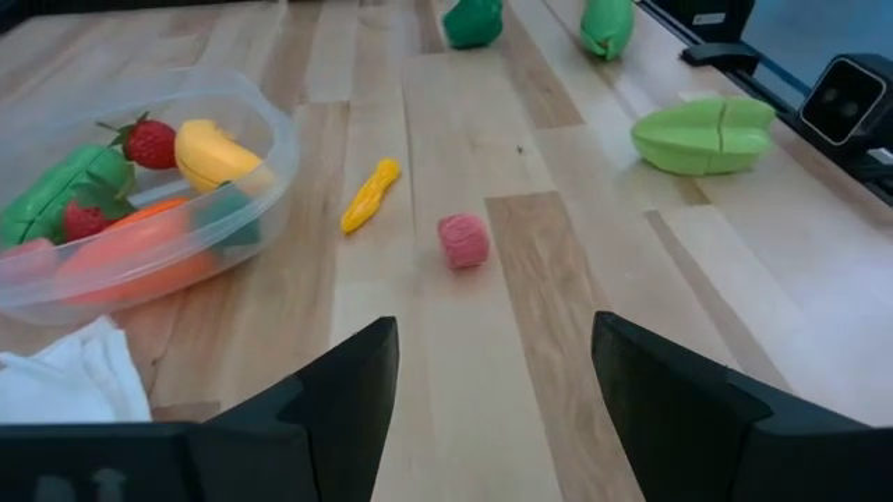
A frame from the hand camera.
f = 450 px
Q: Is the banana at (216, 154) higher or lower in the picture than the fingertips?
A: Higher
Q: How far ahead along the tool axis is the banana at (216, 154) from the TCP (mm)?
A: 168 millimeters
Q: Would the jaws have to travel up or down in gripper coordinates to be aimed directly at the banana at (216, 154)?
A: Up
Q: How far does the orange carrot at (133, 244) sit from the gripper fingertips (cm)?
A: 17.6 centimeters
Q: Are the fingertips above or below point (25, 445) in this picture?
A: Above
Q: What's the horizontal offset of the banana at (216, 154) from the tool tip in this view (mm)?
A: Left: 146 millimeters
